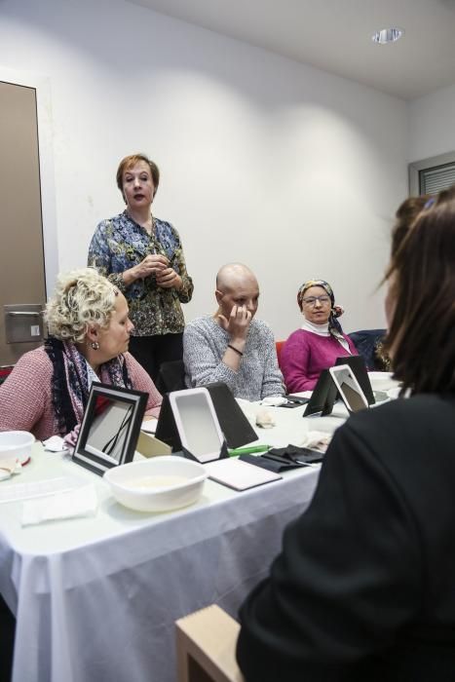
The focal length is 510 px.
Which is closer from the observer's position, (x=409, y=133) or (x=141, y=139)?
(x=141, y=139)

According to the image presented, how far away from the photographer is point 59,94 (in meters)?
2.78

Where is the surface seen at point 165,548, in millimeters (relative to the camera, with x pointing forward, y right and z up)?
(878, -107, -355)

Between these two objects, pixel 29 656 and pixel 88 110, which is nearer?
pixel 29 656

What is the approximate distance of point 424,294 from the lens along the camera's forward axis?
1.86 ft

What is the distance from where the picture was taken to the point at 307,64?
12.9ft

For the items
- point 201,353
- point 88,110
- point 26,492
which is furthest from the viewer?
point 88,110

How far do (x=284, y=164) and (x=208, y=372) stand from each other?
231 centimetres

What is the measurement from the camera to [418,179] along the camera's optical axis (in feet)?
15.8

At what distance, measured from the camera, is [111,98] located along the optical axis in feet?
9.76

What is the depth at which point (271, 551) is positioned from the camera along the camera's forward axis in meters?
1.04

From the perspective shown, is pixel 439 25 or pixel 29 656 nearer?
pixel 29 656

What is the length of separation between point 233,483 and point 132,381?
87cm

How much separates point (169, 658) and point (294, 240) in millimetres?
3416

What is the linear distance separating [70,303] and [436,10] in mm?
3086

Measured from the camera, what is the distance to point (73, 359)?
1.60 meters

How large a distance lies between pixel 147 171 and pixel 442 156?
317cm

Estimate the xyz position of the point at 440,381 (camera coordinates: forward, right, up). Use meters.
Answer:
(0.56, 0.23, -0.04)

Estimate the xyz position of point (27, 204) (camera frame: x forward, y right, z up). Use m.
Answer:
(2.60, -1.01, 0.69)

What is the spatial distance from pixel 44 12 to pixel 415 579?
3.18m

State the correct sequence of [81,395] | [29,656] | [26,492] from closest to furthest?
[29,656] → [26,492] → [81,395]

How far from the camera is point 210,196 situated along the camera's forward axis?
3.44m

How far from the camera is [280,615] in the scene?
1.73 ft
